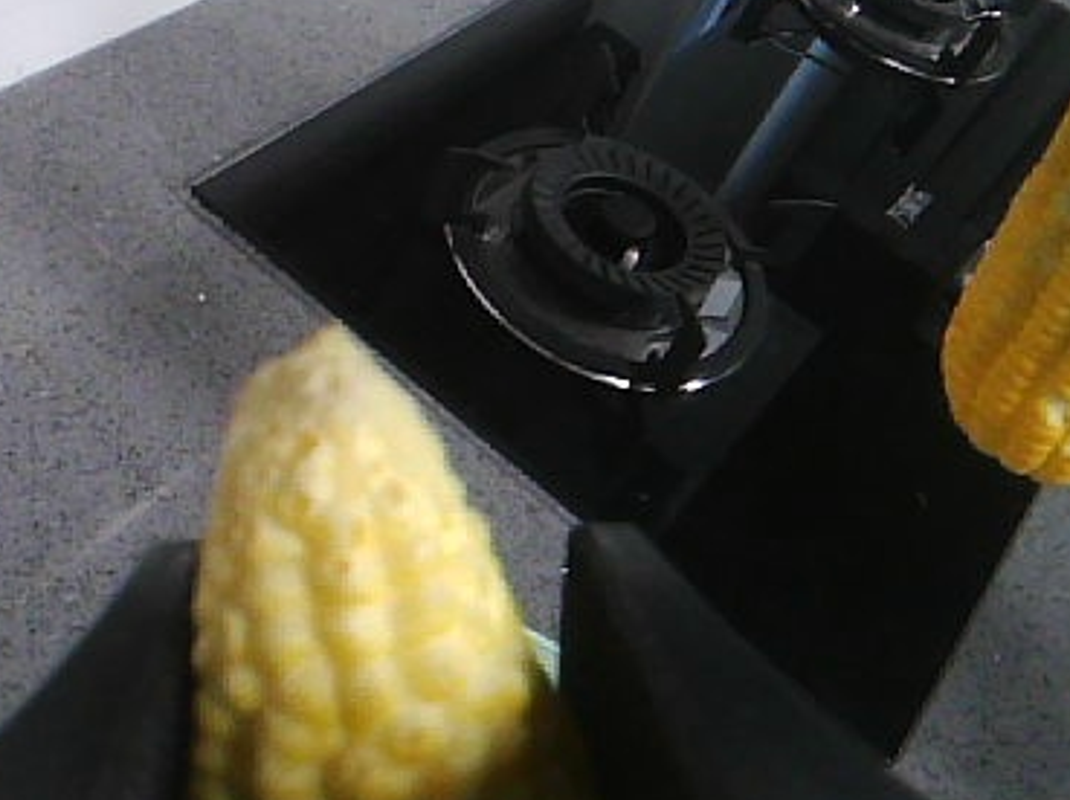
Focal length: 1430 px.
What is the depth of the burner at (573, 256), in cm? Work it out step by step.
True span ≈ 17.2 cm
Edges: (446, 237), (759, 285)
Span in pixels = √((759 - 446)² + (285 - 237)²) = 317 px
Distance = focal length × true span / span in pixels = 1430 × 17.2 / 317 = 77.6 cm
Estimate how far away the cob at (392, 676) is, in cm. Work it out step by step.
True span ≈ 2.3 cm
Edges: (195, 676), (543, 676)
Span in pixels = 543 - 195 = 348 px
Distance = focal length × true span / span in pixels = 1430 × 2.3 / 348 = 9.5 cm
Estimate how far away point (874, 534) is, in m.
0.68
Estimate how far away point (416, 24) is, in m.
0.85
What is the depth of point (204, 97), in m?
0.75
